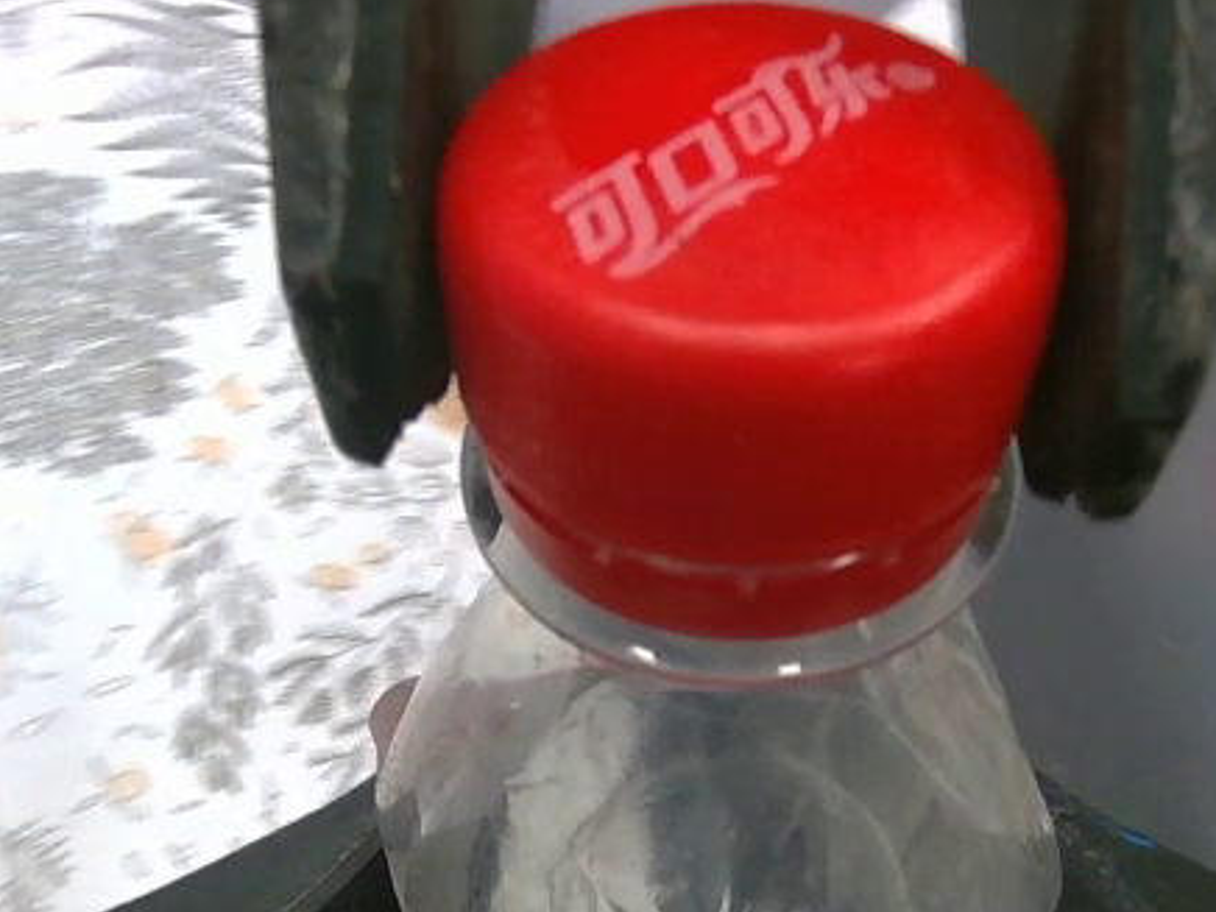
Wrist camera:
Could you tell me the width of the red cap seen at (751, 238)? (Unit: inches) It's about 1.1 inches across.
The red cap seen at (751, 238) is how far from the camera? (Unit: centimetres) The depth is 4.8 centimetres.
